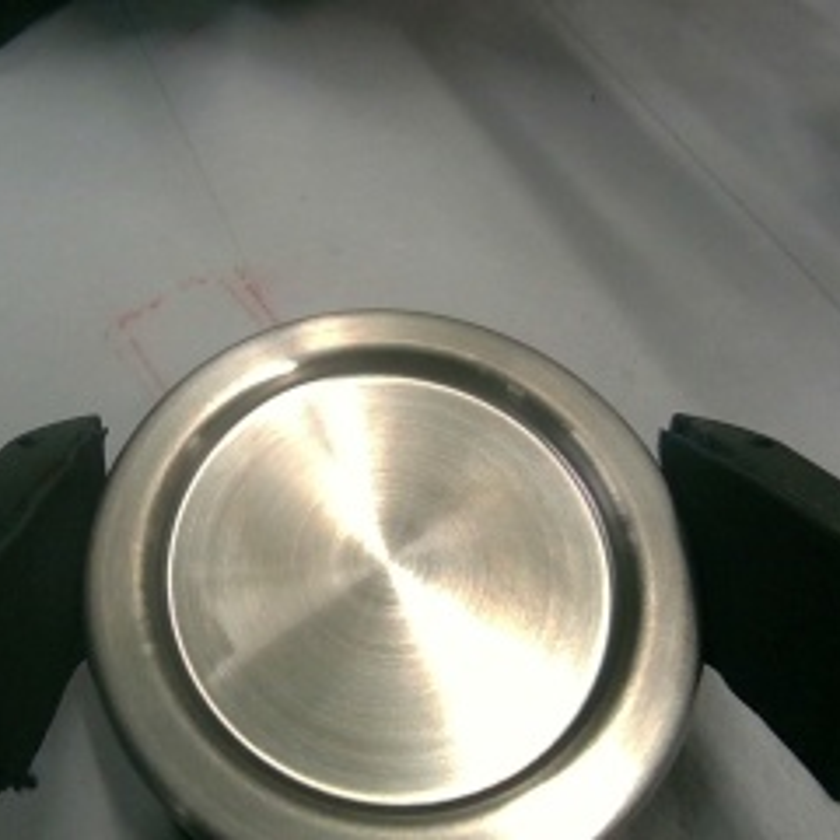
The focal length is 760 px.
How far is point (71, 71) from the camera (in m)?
0.164
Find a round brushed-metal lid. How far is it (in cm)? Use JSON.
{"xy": [393, 624], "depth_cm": 8.6}
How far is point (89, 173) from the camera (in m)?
0.148
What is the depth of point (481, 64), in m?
0.165
